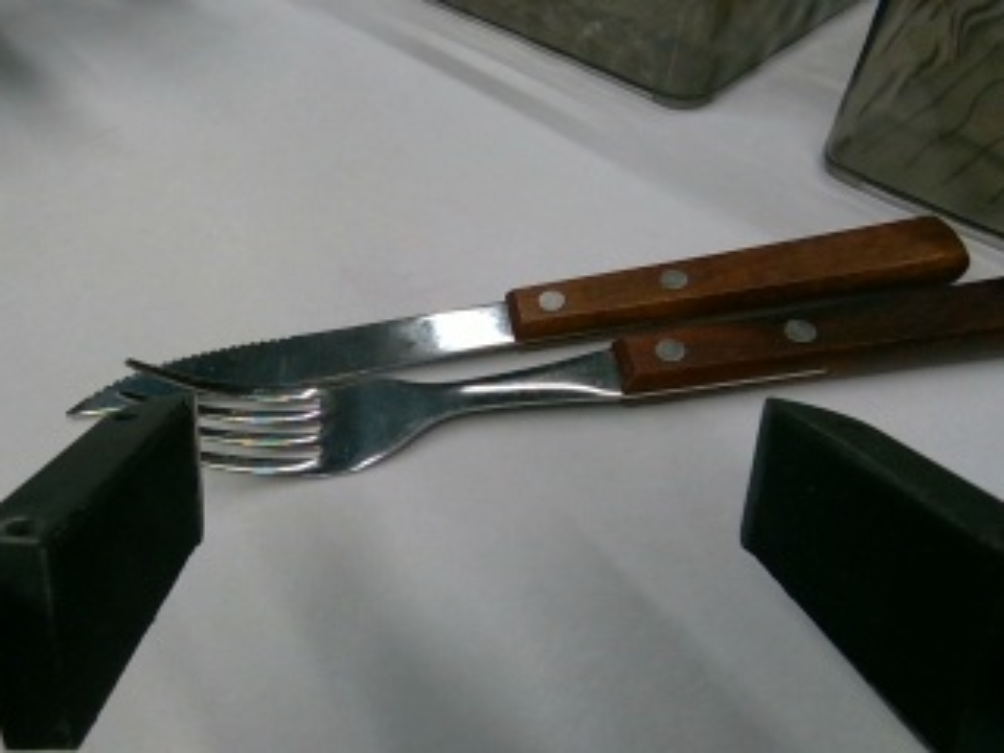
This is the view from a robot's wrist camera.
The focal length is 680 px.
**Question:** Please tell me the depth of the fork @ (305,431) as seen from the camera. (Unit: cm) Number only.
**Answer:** 15.1

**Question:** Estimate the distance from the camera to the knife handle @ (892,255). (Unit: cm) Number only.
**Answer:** 14.3

